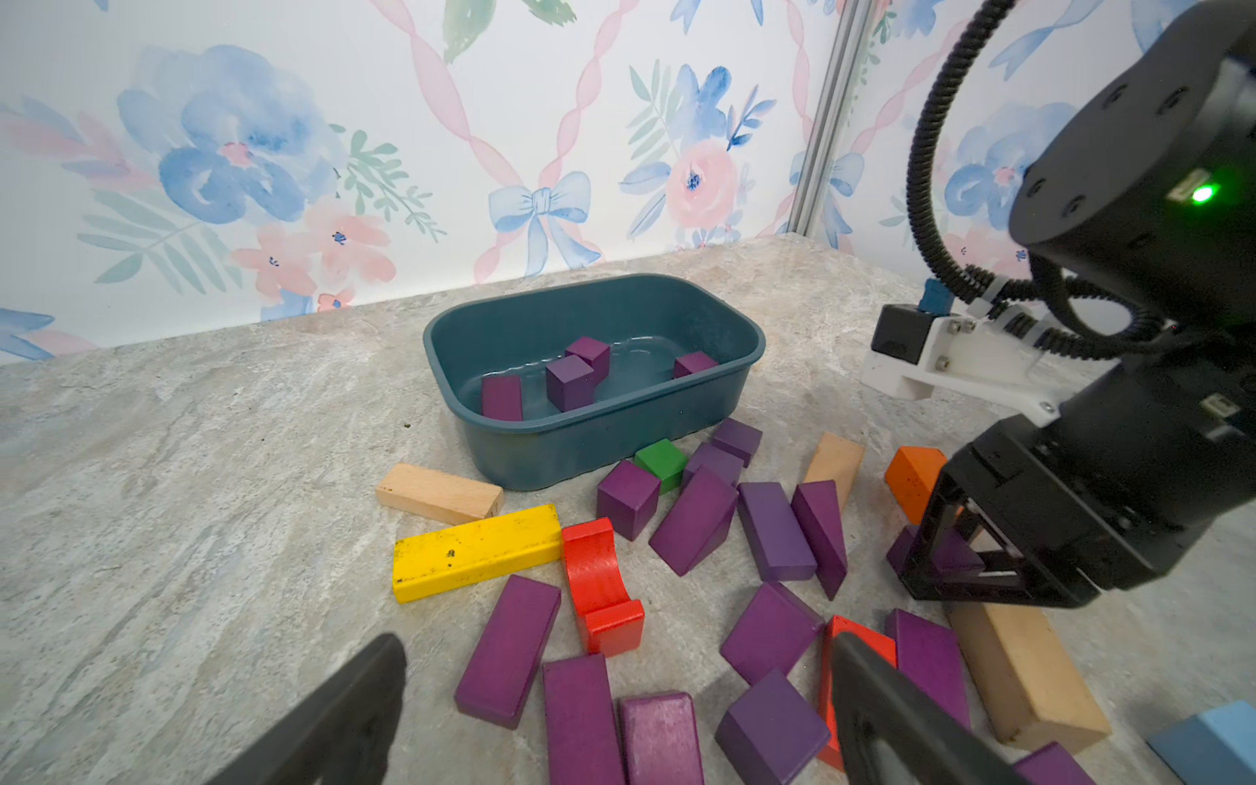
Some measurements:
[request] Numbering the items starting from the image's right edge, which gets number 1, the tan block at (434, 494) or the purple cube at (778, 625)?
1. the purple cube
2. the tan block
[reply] 1
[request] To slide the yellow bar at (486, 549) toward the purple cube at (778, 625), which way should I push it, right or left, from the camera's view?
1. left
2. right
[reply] 2
